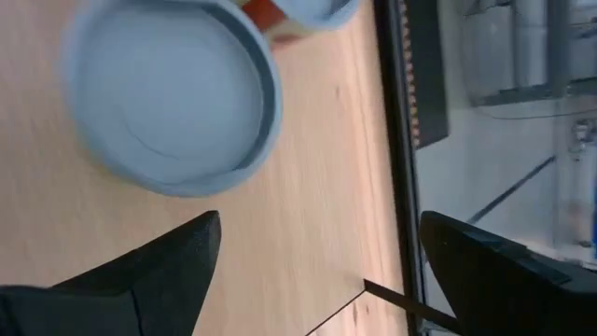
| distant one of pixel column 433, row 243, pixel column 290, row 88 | Pixel column 290, row 88. |
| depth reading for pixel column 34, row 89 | 4 in. |
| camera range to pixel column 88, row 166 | 5 in. |
